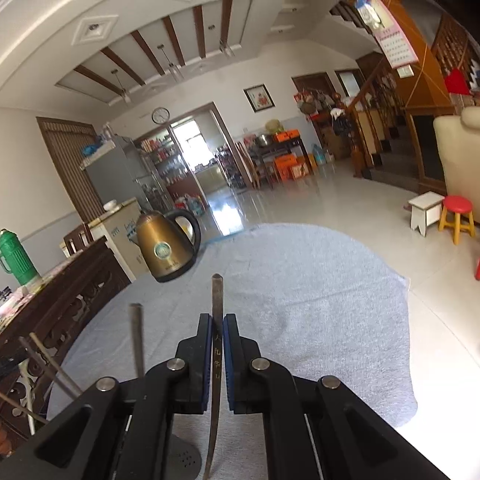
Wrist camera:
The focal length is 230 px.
Quick one: is the bronze kettle under 50 cm wide? Return a boolean.
Answer: True
Which is farther out, the grey cloth or the bronze kettle?
Answer: bronze kettle
